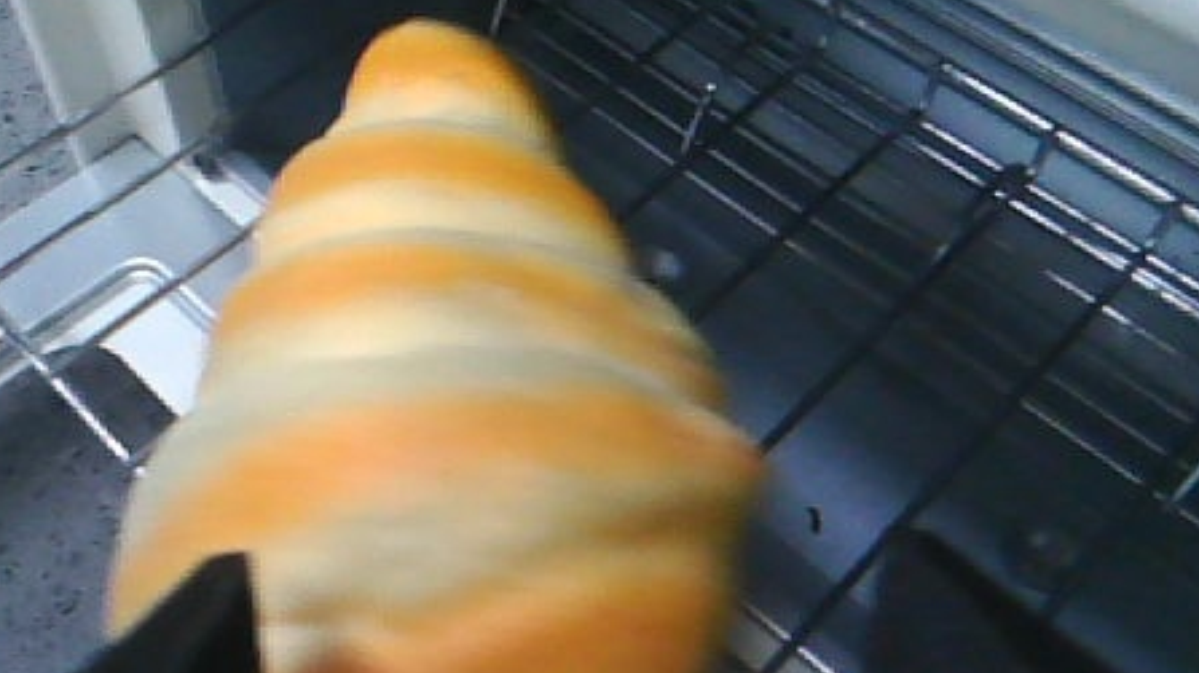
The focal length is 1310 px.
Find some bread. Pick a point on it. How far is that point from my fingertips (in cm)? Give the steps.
Where the fingertips would meet: pixel (584, 636), depth ≈ 11.7 cm
Bread: pixel (473, 467), depth ≈ 14.9 cm
Forward = object depth - fingertip depth = 14.9 - 11.7 = 3.2 cm
Right of the fingertips ≈ -1.2 cm
Down from the fingertips ≈ -1.1 cm
Straight-line distance = sqrt(forward^2 + right^2 + down^2) = sqrt(3.2^2 + (-1.2)^2 + (-1.1)^2) = 3.6 cm
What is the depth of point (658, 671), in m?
0.145
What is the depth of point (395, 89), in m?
0.209
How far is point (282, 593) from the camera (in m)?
0.137
